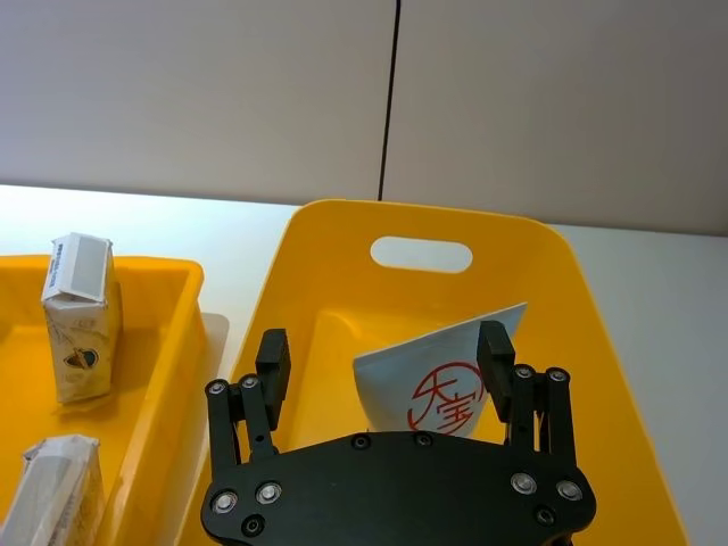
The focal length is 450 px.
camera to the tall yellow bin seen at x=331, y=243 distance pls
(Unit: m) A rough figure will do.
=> 0.36 metres.
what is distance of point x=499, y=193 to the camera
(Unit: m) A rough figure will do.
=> 0.49 metres.
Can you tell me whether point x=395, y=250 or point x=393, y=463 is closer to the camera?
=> Point x=393, y=463.
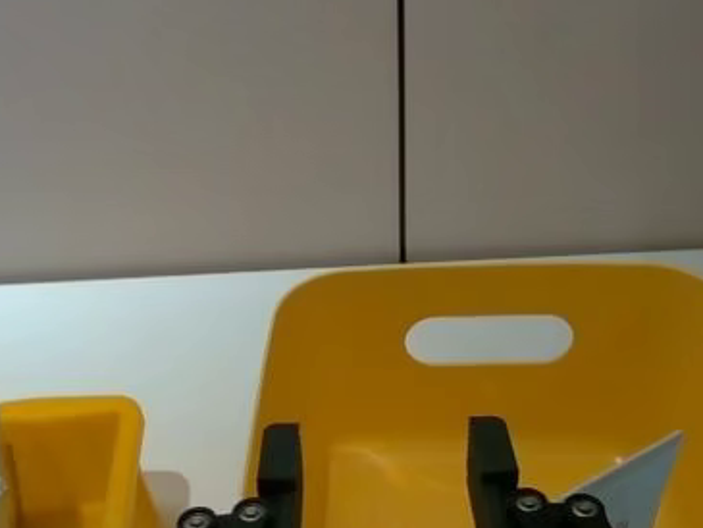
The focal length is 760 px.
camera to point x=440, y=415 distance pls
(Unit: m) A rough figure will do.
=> 0.41 metres.
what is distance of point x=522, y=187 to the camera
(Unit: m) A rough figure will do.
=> 0.50 metres.
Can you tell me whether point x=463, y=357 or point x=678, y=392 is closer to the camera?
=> Point x=678, y=392.
